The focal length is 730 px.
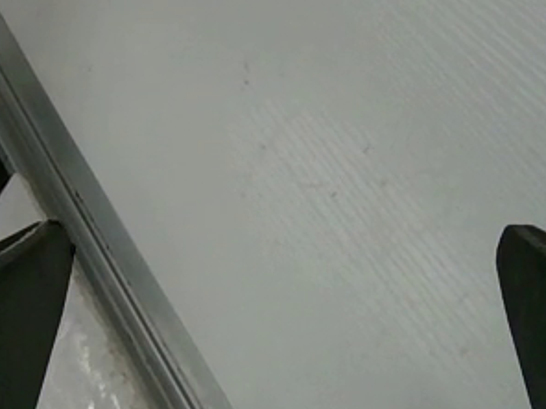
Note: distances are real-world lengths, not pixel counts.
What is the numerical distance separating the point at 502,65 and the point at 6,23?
368 millimetres

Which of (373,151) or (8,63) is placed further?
(8,63)

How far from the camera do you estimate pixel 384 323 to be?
1.059 ft

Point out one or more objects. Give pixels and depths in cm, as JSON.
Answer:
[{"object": "metal rail", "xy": [67, 196], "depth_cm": 47.4}]

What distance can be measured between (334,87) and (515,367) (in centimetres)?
14.4

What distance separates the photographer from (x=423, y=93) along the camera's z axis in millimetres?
309

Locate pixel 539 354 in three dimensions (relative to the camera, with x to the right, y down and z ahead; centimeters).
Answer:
(4.6, 2.6, 12.7)

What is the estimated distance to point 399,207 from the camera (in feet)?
1.04

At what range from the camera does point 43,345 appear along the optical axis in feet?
0.46

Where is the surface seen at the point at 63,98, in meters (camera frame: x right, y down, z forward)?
(-0.136, -0.069, 0.469)

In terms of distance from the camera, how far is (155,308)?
425mm

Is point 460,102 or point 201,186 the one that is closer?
point 460,102

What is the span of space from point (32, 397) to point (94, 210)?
1.086 feet

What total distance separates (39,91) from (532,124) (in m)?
0.34

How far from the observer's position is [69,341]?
45.9 centimetres

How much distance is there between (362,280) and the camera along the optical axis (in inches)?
12.97

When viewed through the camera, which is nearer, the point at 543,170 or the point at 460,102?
the point at 543,170

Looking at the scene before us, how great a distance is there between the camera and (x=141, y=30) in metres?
0.42
